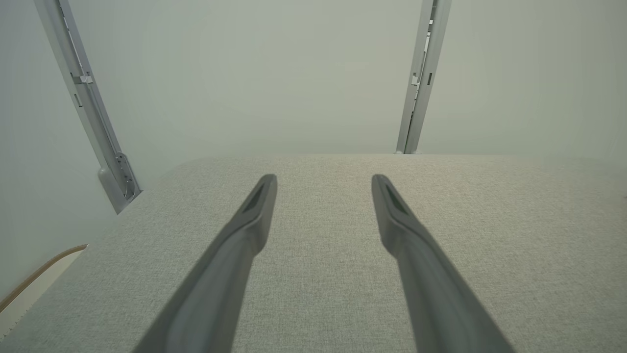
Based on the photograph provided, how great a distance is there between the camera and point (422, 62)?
698 mm

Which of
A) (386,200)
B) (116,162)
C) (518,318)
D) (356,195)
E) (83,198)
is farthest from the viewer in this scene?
(116,162)

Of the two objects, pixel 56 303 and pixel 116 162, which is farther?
pixel 116 162

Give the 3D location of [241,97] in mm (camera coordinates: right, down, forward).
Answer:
(-224, -218, 741)

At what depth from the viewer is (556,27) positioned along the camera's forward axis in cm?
63.3

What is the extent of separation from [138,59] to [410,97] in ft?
2.71

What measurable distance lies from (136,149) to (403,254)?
3.267 ft

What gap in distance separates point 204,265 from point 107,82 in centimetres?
93.3

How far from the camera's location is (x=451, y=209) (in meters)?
0.34

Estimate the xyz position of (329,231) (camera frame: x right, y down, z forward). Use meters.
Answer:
(0.021, 0.082, 0.306)

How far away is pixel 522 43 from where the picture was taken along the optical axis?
658 millimetres

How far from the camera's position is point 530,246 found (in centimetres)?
28.1

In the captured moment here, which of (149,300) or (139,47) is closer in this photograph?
(149,300)

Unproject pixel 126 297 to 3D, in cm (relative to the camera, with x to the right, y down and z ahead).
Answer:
(-19.2, 13.3, 23.5)

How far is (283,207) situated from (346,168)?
0.523 ft

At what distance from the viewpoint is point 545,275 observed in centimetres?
25.0

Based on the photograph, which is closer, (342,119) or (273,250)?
(273,250)

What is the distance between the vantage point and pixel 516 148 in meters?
0.82

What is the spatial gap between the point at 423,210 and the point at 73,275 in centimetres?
45.3

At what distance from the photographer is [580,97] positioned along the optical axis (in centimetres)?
72.2

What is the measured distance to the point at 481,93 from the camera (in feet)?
2.40

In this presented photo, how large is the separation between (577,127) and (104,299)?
127.0cm

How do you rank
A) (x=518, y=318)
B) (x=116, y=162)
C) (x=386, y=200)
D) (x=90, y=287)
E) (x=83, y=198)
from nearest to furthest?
1. (x=386, y=200)
2. (x=518, y=318)
3. (x=90, y=287)
4. (x=83, y=198)
5. (x=116, y=162)
